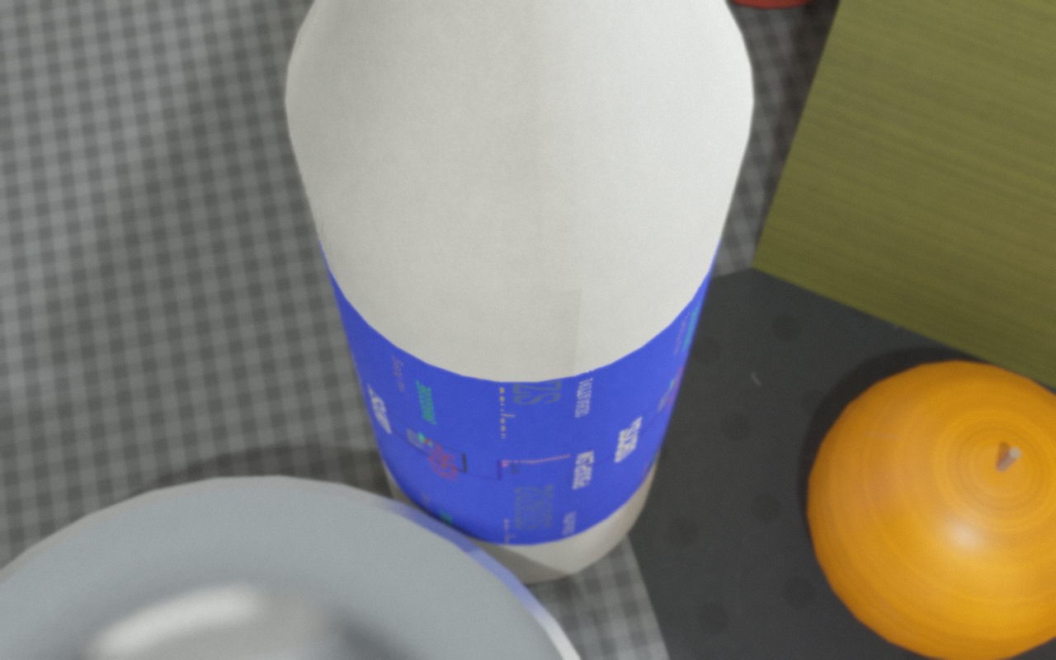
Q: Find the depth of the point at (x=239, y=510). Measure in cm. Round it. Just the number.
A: 35
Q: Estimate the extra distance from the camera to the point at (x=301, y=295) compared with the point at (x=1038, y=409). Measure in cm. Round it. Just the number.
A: 8
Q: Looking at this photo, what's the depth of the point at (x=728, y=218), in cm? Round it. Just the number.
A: 43
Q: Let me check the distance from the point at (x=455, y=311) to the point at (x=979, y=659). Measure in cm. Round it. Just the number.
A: 19
